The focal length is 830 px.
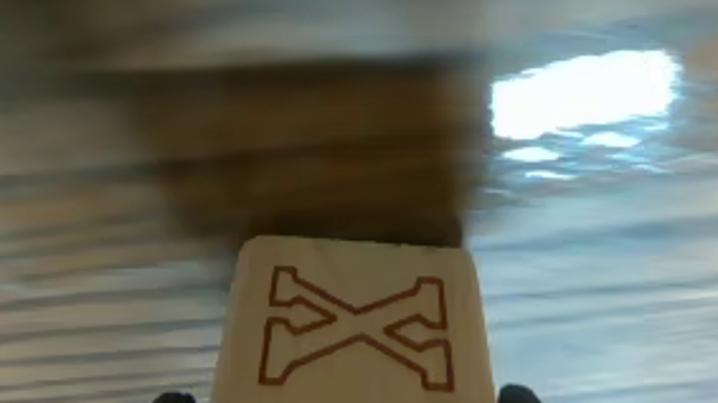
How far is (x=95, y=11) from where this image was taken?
0.281 ft

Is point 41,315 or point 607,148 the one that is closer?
point 607,148

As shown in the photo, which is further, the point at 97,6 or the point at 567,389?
the point at 567,389

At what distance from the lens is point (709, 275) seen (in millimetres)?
110

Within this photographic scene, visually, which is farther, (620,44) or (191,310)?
(191,310)

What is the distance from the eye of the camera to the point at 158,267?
0.11 meters

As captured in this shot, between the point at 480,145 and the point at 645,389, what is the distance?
5.4 cm

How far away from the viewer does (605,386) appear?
127mm

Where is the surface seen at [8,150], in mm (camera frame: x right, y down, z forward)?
(-43, -6, 98)

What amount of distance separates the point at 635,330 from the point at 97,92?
79 millimetres

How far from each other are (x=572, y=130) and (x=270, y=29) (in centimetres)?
3.6

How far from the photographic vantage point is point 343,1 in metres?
0.08

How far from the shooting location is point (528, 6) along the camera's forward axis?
8.4cm

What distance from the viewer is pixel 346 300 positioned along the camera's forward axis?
95mm

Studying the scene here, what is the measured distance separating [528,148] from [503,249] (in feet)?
0.06

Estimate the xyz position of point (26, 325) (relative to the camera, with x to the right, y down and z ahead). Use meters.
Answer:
(-0.049, 0.018, 0.120)

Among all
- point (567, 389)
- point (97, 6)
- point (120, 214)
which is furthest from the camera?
point (567, 389)

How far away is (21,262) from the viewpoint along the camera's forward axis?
0.11 meters

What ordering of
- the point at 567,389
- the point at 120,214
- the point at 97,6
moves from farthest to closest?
the point at 567,389 → the point at 120,214 → the point at 97,6

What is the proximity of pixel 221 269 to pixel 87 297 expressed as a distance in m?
0.02

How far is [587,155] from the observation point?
9.7 centimetres

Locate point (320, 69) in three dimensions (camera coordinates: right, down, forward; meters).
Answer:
(-0.004, -0.015, 0.090)
